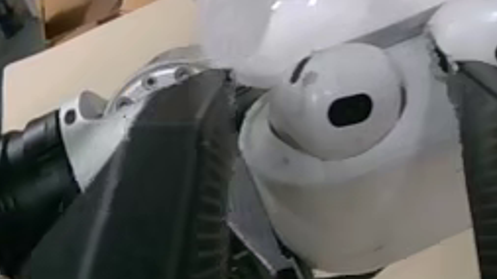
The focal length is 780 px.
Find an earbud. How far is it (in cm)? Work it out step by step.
Location: (338, 105)
Endpoints: (294, 148), (386, 56)
Apparent size = √((386 - 294)² + (148 - 56)²) = 130 px
True size ≈ 1.9 cm
Depth = focal length × true size / apparent size = 780 × 1.9 / 130 = 11.4 cm
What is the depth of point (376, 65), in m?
0.114
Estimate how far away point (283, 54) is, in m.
0.123
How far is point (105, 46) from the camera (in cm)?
75.1
